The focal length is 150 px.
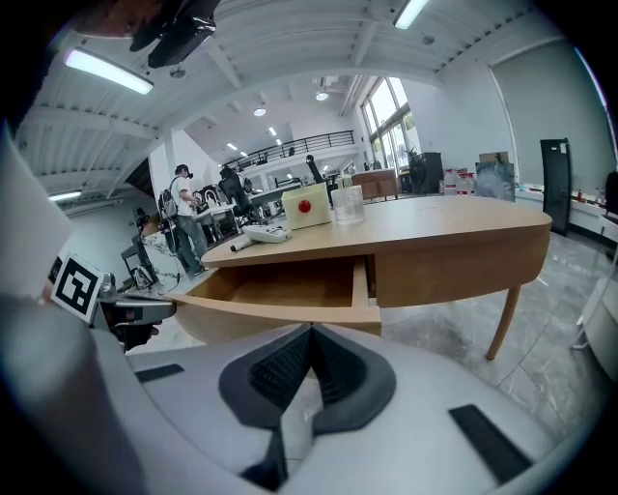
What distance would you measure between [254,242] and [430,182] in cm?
358.4

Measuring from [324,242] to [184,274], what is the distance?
273.6 cm

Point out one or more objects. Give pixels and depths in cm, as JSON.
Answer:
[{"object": "red knob", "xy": [307, 208], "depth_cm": 34.0}]

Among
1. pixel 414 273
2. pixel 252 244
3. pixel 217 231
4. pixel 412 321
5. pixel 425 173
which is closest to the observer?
pixel 414 273

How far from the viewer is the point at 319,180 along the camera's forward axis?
8.875 ft

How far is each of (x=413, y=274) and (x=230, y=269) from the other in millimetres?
401

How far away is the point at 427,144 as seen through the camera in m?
2.592

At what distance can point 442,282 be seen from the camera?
0.177 meters

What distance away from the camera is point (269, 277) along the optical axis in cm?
37.1

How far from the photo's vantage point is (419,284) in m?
0.190

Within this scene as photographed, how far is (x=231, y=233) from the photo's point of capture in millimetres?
2532

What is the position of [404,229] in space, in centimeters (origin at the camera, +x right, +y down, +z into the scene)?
(13.3, -3.1, 19.0)

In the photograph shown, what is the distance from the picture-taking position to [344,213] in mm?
295

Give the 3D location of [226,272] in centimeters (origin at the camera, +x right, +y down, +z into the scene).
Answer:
(-22.1, 5.5, 34.5)

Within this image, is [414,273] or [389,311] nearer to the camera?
[414,273]

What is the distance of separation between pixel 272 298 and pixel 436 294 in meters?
0.302

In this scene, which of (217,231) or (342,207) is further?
(217,231)

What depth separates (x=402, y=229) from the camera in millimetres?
192
